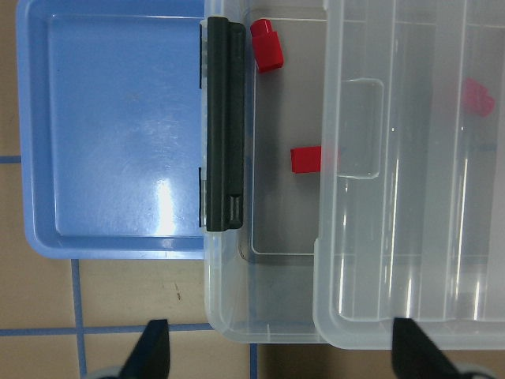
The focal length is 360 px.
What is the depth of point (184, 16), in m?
0.462
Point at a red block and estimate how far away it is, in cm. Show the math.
Location: (268, 45)
Opposite edges: (259, 19), (272, 70)
Apparent size = √((272 - 259)² + (70 - 19)²) = 53 px
True size ≈ 6.1 cm
Depth = focal length × true size / apparent size = 360 × 6.1 / 53 = 41.4 cm
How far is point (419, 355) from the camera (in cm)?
12.2
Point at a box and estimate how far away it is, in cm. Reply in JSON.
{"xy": [228, 311], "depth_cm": 33.6}
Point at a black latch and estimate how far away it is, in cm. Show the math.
Location: (222, 127)
Opposite edges: (223, 231), (226, 18)
Apparent size = √((226 - 223)² + (231 - 18)²) = 213 px
True size ≈ 17.7 cm
Depth = focal length × true size / apparent size = 360 × 17.7 / 213 = 29.9 cm
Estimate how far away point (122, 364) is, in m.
0.509
